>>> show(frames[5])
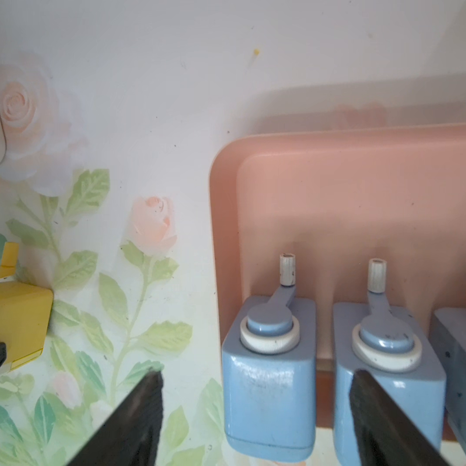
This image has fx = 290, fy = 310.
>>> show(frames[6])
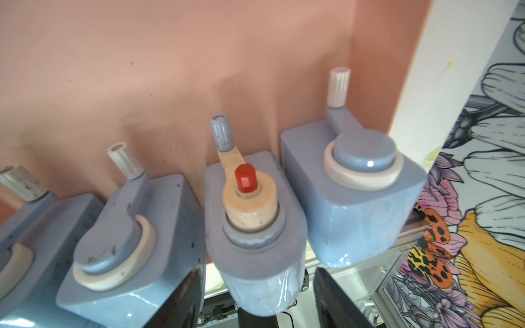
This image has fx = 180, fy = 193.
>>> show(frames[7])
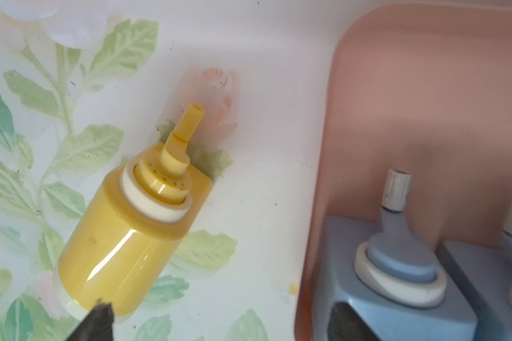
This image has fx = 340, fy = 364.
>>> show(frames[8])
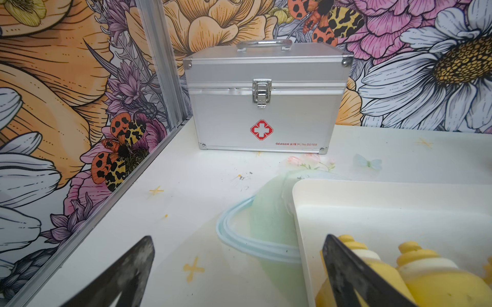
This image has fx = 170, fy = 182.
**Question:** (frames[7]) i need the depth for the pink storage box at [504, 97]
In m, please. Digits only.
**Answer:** 0.178

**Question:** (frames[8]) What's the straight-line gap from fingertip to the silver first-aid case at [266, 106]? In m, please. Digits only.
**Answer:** 0.227

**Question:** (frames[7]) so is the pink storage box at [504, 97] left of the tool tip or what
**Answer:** no

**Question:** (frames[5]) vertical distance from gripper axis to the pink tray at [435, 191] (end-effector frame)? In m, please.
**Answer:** up: 0.013

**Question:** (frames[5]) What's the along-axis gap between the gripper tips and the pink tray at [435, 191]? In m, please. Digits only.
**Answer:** 0.123

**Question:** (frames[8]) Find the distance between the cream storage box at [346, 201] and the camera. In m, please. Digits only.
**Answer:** 0.237

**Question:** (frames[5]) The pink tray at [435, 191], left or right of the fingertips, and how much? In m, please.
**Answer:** right: 0.120

